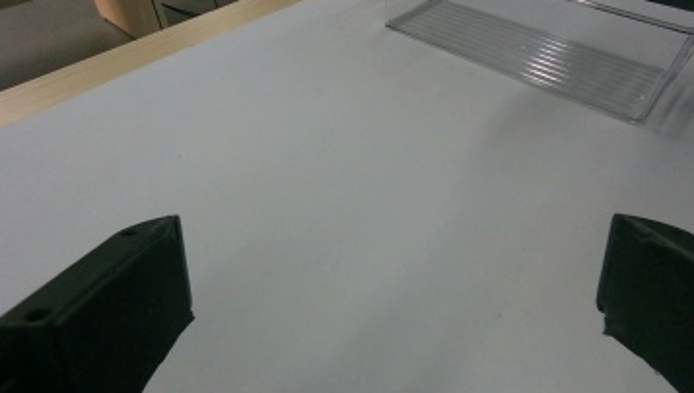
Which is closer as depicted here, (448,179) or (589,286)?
(589,286)

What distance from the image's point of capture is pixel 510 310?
0.22 meters

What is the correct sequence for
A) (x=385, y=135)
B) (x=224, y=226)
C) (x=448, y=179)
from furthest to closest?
(x=385, y=135)
(x=448, y=179)
(x=224, y=226)

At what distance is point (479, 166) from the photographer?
29.0 cm

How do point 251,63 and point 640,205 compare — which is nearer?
point 640,205

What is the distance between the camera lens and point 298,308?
0.22m

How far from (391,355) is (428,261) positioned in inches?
2.31

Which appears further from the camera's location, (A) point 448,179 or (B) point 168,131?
(B) point 168,131

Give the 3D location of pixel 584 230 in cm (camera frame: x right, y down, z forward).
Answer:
(14.4, 2.1, 25.2)

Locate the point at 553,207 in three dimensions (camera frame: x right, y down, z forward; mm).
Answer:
(132, 7, 265)

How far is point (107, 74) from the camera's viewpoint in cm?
40.6

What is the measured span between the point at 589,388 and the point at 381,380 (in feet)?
0.32

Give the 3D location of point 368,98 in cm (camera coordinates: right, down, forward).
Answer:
(1.8, -8.1, 34.6)

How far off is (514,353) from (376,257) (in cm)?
8.6

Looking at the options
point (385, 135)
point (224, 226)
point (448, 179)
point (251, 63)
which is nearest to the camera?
point (224, 226)

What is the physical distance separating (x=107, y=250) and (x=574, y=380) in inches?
8.02

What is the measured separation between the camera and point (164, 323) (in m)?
0.08

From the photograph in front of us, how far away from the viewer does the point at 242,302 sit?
0.726ft

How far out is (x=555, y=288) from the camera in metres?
0.22

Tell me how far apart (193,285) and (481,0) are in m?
0.38

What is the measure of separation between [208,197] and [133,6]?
5.323 ft

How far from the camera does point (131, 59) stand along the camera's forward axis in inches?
16.80

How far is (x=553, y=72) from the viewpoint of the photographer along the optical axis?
1.190 ft
